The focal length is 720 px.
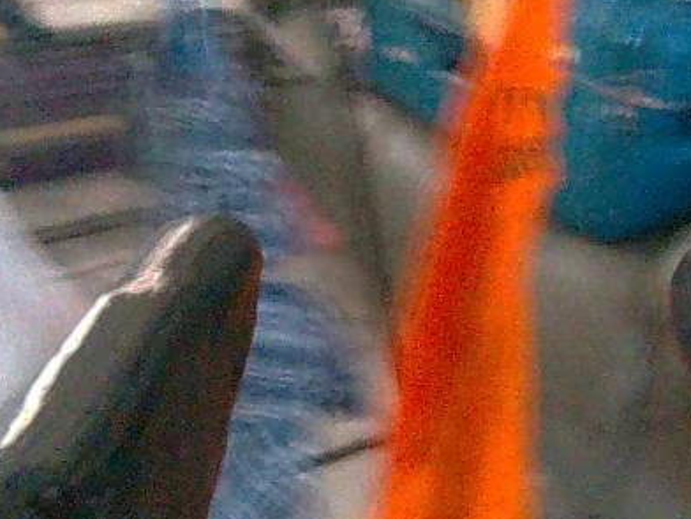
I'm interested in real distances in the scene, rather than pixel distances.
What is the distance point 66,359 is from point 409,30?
912 mm

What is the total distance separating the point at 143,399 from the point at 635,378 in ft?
2.378

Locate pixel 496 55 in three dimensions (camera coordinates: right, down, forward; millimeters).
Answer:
(82, -111, 379)

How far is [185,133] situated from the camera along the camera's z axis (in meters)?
0.325

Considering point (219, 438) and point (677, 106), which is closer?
point (219, 438)

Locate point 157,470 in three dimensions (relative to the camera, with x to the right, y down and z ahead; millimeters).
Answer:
(-18, 20, 72)

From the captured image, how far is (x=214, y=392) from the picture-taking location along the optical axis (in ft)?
0.279

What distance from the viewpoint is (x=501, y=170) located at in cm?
38.7

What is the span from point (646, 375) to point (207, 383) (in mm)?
703

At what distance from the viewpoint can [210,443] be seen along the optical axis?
86 millimetres

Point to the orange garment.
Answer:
(483, 327)

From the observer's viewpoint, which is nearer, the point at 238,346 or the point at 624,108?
the point at 238,346

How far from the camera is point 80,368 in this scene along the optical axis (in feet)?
0.222

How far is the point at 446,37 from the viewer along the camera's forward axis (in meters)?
0.859

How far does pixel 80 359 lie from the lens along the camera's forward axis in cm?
6.9

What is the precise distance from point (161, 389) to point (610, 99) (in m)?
0.679

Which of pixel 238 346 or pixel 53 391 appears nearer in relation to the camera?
pixel 53 391

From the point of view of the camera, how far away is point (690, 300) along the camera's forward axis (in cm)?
9.4
